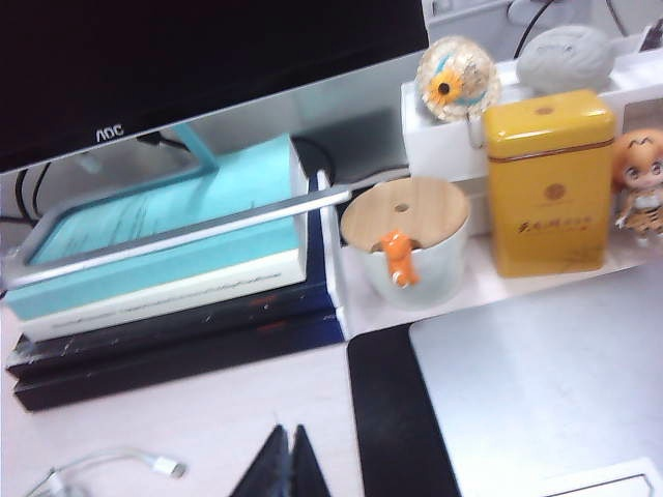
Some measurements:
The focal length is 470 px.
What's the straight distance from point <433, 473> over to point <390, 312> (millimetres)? Approximately 147 millimetres.
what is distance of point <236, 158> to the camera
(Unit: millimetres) Approximately 503 millimetres.
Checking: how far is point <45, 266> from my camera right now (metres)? Approximately 0.404 metres.
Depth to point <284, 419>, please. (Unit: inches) Approximately 13.6 inches.
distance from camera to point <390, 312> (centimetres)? Approximately 40.7 centimetres.
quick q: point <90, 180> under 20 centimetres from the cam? No.
